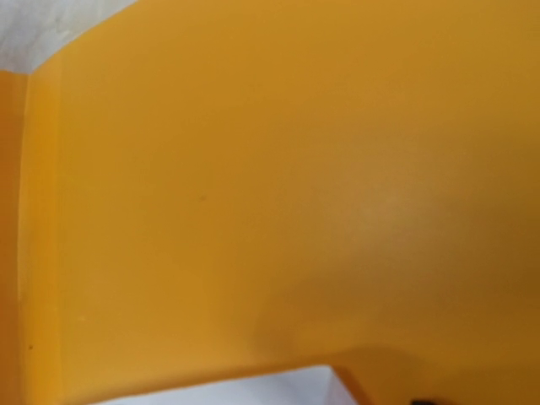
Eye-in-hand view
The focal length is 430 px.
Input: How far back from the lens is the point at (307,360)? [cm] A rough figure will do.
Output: Estimated at 11 cm.
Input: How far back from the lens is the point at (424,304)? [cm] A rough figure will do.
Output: Estimated at 10 cm.
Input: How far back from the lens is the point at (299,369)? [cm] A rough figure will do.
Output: Estimated at 11 cm.
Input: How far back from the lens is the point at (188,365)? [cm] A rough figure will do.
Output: Estimated at 13 cm.
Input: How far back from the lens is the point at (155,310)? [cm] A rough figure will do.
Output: Estimated at 14 cm.
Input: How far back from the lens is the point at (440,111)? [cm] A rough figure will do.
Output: Estimated at 10 cm.
